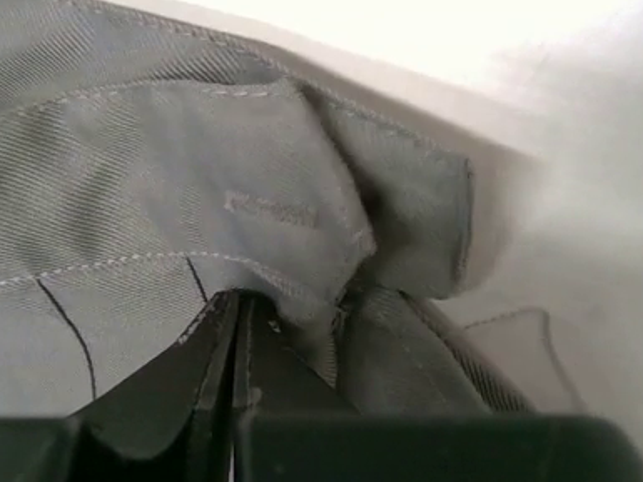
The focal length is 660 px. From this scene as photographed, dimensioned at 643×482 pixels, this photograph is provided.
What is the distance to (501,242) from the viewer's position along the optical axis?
0.12m

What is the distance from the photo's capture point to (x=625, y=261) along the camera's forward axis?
0.362 ft

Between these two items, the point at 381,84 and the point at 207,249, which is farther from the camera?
the point at 207,249

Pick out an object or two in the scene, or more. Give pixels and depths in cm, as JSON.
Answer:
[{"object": "clothing", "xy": [69, 215], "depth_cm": 16.9}]

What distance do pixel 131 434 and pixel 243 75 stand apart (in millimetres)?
84

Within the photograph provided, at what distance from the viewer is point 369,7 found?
114 millimetres

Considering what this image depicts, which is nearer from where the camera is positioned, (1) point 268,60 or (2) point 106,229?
(1) point 268,60

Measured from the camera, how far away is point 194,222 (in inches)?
6.08

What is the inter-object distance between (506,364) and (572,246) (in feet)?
0.10

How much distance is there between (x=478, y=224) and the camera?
0.12 meters

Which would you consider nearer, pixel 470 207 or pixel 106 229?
pixel 470 207

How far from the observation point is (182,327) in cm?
17.2

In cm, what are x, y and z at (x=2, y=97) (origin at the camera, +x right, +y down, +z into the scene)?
(-8.6, -3.9, 17.0)

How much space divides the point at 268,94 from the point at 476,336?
63mm

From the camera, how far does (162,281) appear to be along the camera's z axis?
0.554 ft

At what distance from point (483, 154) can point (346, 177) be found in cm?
2.6

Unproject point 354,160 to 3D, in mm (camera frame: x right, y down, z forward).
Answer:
(6, -15, 127)

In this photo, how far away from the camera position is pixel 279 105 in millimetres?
128
